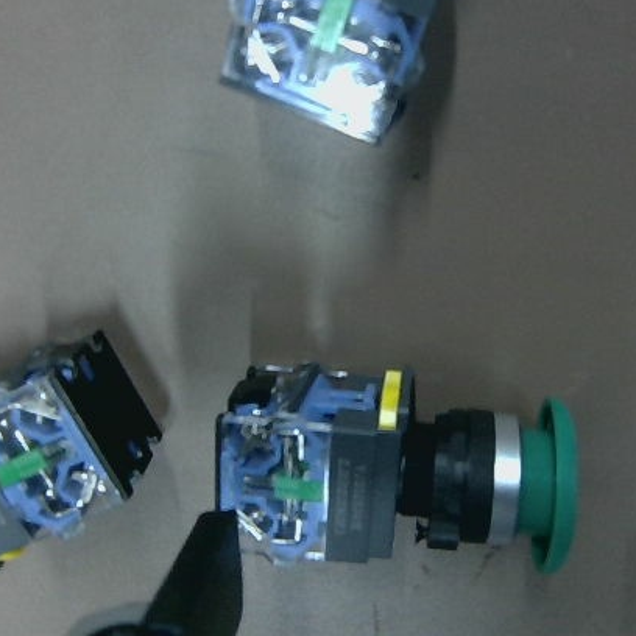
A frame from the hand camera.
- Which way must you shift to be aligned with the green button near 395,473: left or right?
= left
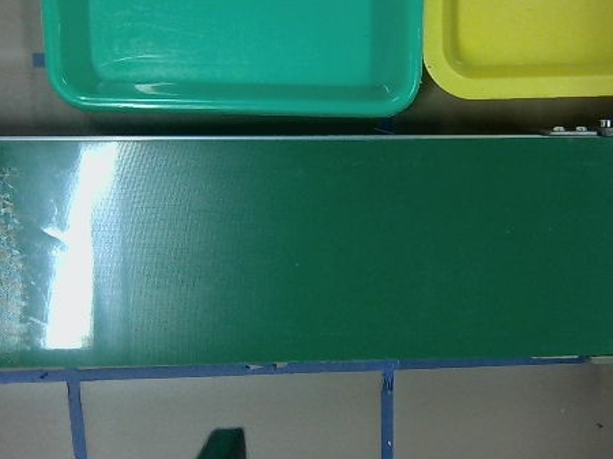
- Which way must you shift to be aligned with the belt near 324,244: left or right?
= left
